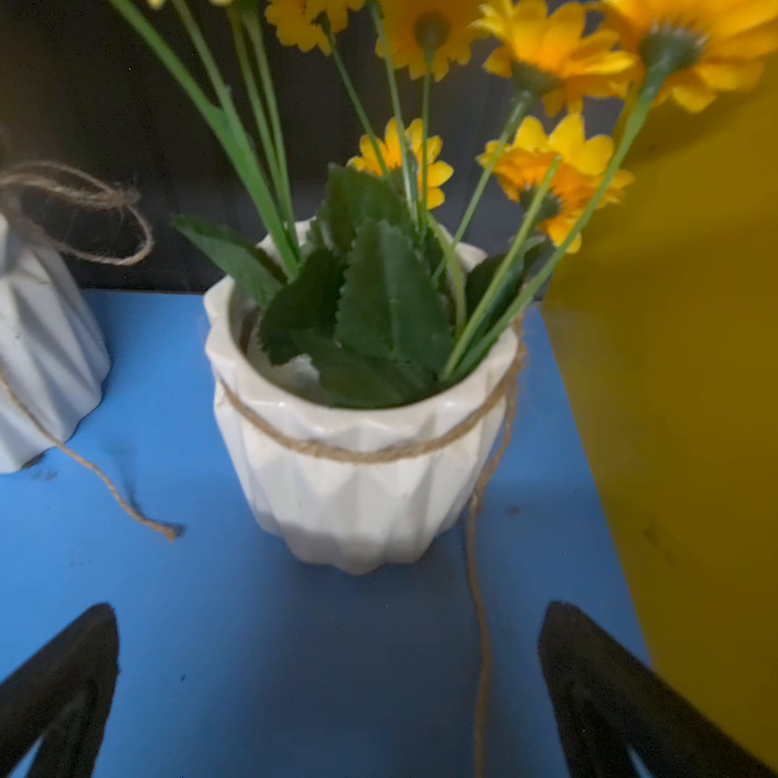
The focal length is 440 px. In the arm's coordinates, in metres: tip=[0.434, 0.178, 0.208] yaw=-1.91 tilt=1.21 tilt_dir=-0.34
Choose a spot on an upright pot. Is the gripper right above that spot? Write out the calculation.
Upright pot: pixel (360, 497)
Where the gripper would land: (344, 688)
Error right in the picture ≈ 0.005 m
Error up in the picture ≈ 0.031 m
Picture right, in the arm's axes = (cos(yaw), sin(yaw)) = (cos(-1.91), sin(-1.91)) = (-0.333, -0.943)
Picture up, in the arm's axes = (-sin(yaw), cos(yaw)) = (0.943, -0.333)
Move = error right × picture right + error up × picture up = 0.005 × (-0.333, -0.943) + 0.031 × (0.943, -0.333) = (0.028, -0.015) m
Target = tip + move = (0.434, 0.178) + (0.028, -0.015) = (0.462, 0.163) m
Length of the move = √(0.028² + (-0.015)²) = 0.032 m
Lined up (within 0.02 m)? 0.032 ≥ 0.02, so no
